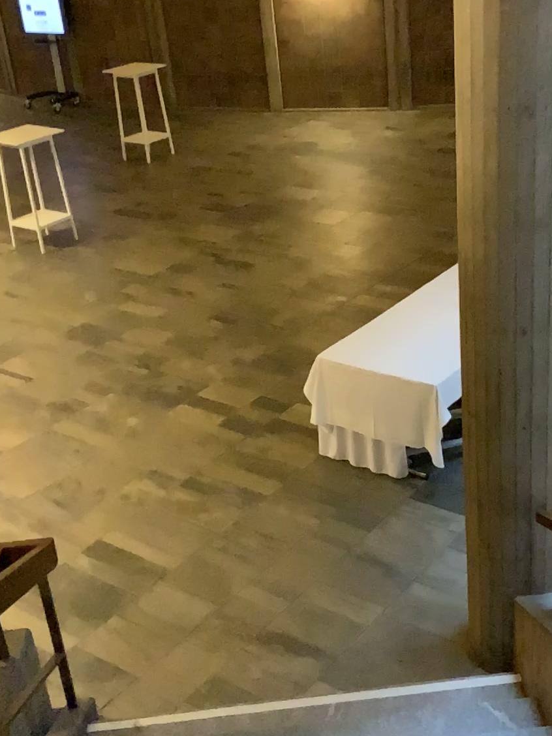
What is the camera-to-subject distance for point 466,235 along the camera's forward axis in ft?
12.8

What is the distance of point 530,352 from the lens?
13.2 ft

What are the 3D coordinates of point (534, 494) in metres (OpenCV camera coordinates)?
(1.08, 0.53, 4.31)

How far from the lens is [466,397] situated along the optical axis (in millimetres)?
4255

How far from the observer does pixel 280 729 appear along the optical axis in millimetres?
4302

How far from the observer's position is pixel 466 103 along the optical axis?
3663 millimetres

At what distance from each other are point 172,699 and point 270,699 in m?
0.45

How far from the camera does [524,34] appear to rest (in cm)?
353

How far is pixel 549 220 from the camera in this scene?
3762mm

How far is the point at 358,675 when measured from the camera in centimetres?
484

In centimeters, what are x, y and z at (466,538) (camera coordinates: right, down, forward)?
(84, 75, 456)

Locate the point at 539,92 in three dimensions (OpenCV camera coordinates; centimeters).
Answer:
(92, -96, 360)

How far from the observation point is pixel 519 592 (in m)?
4.47
